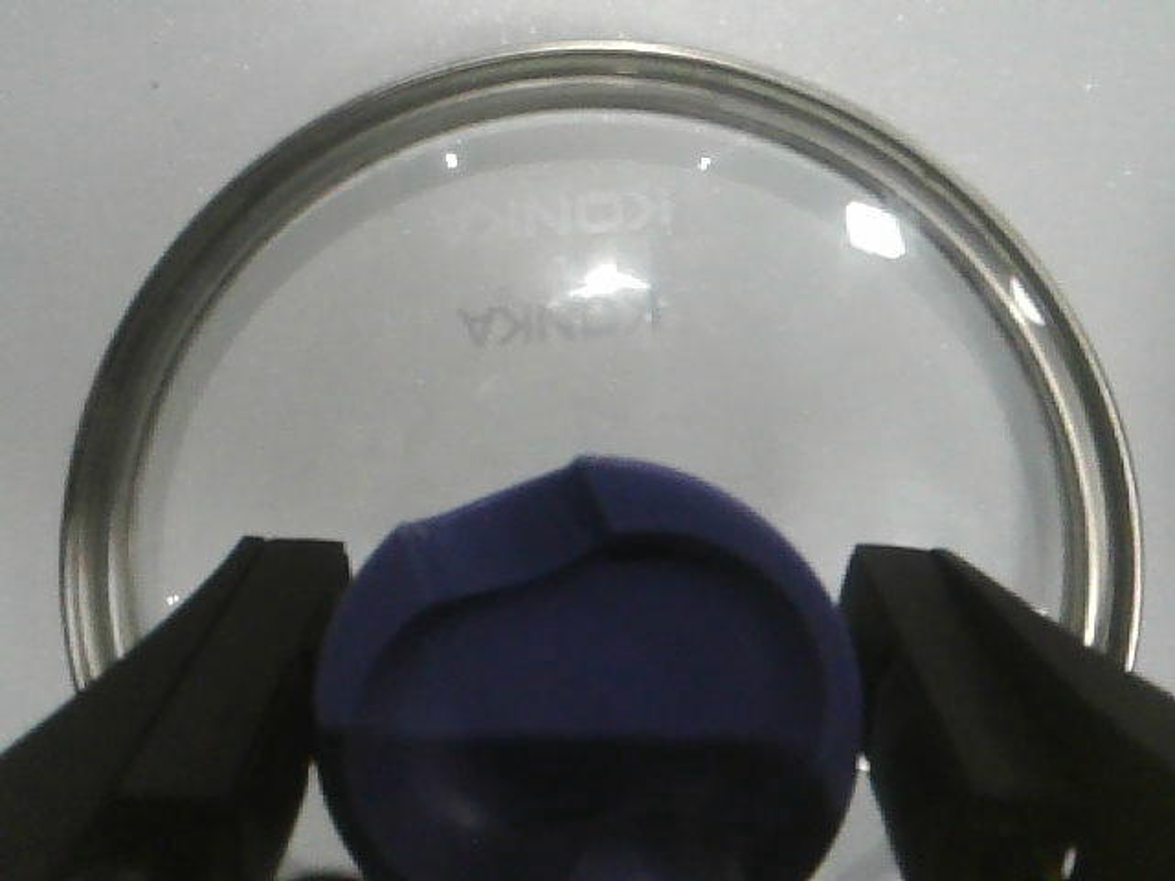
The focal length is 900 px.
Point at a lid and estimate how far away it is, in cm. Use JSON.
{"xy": [524, 261], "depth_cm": 15.3}
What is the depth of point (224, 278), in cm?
15.3
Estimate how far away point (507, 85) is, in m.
0.149
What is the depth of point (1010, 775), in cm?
7.5
